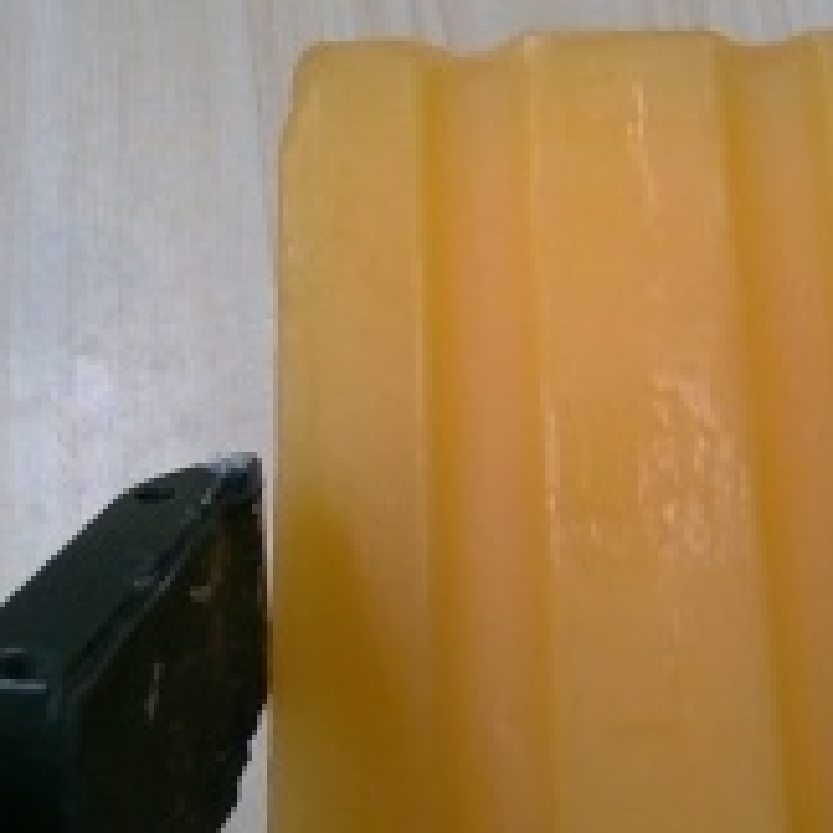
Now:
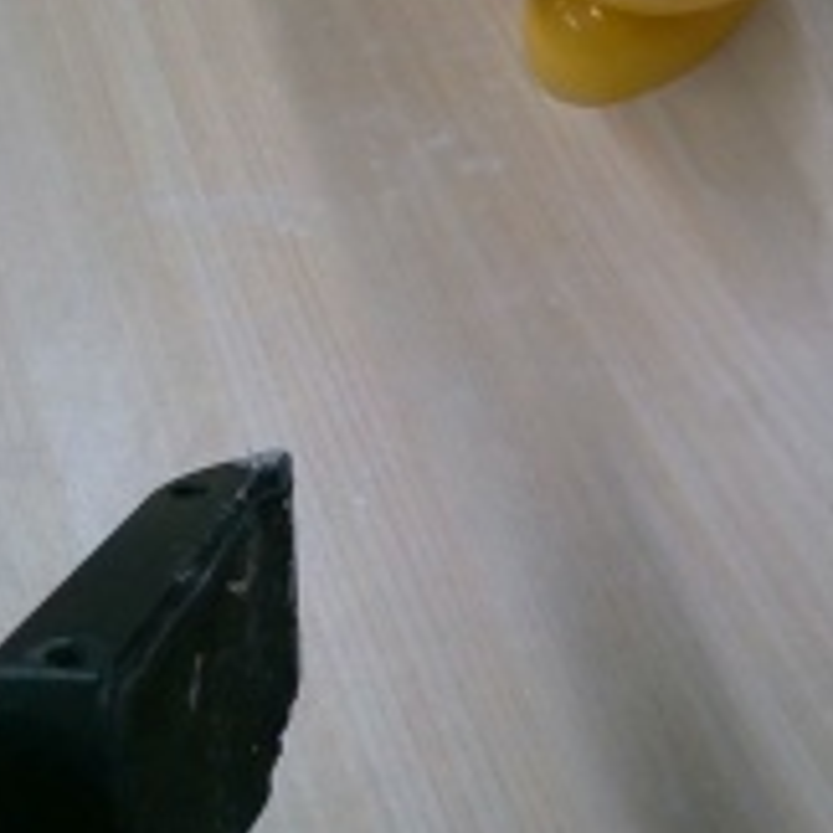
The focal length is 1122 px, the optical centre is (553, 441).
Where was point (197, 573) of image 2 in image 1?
on the gripper
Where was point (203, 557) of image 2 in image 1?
on the gripper
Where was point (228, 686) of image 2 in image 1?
on the gripper
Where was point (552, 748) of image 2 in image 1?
out of view
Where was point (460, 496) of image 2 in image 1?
out of view
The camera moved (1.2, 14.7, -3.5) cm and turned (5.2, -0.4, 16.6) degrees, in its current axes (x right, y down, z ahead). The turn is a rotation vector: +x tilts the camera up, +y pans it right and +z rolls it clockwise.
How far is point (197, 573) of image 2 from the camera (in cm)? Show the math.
Same point in image 1: it moves with the camera, so can't triangulate
Depth ≈ 7.9 cm
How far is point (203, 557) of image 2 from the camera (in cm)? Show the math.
Same point in image 1: it moves with the camera, so can't triangulate
Depth ≈ 8.1 cm
